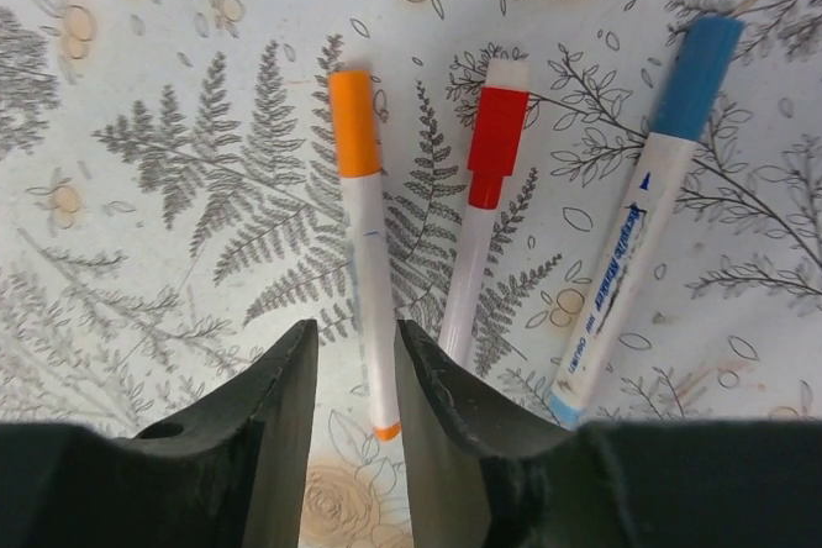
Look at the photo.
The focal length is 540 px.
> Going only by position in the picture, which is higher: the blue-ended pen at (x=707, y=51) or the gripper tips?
the blue-ended pen at (x=707, y=51)
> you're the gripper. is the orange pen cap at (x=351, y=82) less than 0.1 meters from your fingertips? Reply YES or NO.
YES
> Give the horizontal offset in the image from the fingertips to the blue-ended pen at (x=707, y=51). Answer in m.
right: 0.091
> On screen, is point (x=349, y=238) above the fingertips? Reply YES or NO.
YES
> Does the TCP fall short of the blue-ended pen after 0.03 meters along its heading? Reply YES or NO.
YES
